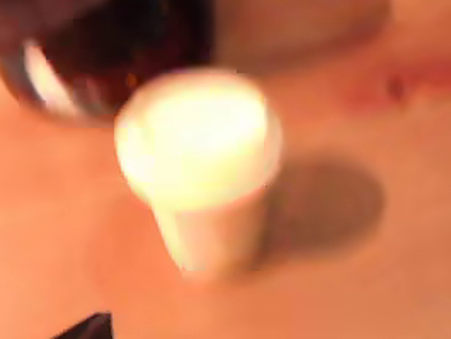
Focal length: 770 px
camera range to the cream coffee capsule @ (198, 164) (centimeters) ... 16
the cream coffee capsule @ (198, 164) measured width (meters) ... 0.03
